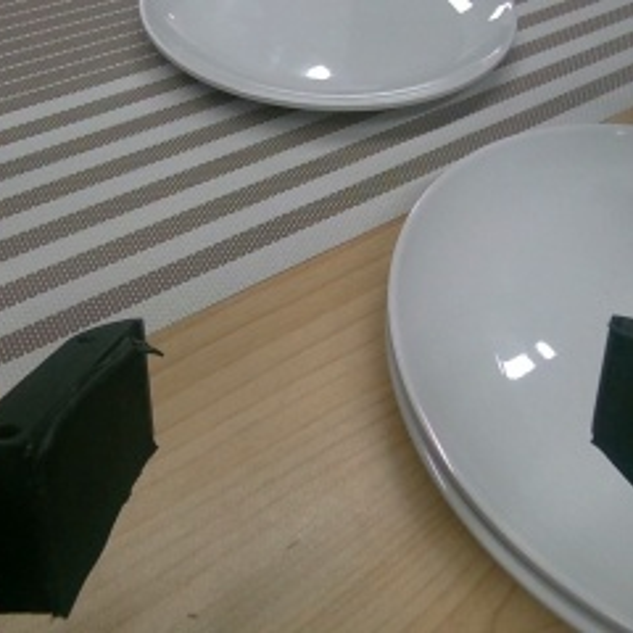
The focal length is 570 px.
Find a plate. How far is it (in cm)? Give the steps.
Pixel: (296, 54)
Opposite edges: (164, 55), (505, 55)
Size in pixels = 505 − 164 = 341 px
Physical size ≈ 16.4 cm
Depth = focal length × physical size / size in pixels = 570 × 16.4 / 341 = 27.4 cm
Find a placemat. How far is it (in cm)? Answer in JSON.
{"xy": [130, 191], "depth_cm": 24.1}
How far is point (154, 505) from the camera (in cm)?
16.8
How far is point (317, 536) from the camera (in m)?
0.164
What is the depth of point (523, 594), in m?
0.158
